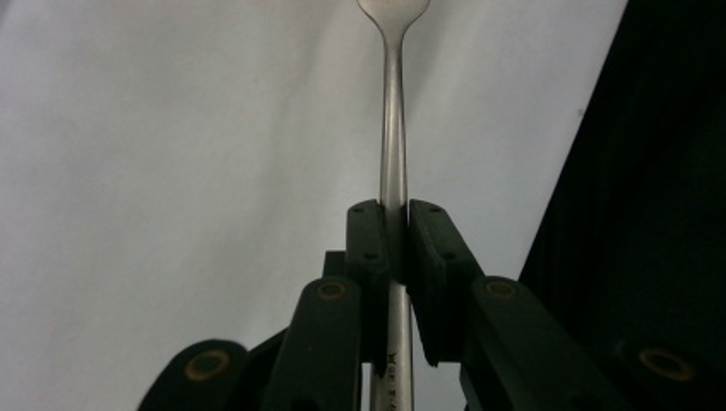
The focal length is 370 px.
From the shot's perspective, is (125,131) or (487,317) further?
(125,131)

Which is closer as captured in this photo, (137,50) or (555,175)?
(137,50)

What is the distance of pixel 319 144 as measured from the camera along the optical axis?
0.522 feet

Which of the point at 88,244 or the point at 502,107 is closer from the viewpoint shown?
the point at 88,244

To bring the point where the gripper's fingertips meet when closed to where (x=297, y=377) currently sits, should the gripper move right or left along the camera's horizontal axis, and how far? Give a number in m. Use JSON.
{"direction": "left", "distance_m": 0.019}

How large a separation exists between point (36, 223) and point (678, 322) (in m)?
0.31

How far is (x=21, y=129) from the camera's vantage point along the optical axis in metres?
0.14

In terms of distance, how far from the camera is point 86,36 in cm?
14.7

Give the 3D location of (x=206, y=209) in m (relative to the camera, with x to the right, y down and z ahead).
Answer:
(-0.064, 0.002, 0.153)

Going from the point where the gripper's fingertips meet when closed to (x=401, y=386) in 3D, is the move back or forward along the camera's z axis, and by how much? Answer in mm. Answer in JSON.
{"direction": "back", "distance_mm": 22}

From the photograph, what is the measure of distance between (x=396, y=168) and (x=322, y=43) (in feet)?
0.31

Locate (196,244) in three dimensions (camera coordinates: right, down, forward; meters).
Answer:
(-0.068, 0.016, 0.152)

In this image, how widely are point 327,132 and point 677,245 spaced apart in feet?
0.66

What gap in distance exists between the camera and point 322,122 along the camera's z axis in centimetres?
15.9

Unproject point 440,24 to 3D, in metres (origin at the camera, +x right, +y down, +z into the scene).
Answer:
(0.036, -0.081, 0.166)

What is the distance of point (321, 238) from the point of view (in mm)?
159

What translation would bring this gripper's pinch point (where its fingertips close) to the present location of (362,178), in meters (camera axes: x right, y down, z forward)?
(-0.010, -0.018, 0.049)

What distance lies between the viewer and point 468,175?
168 mm

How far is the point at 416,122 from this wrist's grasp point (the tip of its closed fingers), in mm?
69

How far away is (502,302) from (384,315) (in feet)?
0.07

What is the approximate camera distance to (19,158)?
5.66 inches

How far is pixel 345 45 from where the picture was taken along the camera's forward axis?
160mm

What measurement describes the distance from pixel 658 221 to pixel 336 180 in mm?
185

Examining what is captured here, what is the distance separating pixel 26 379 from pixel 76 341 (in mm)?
22

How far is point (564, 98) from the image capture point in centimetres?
17.4
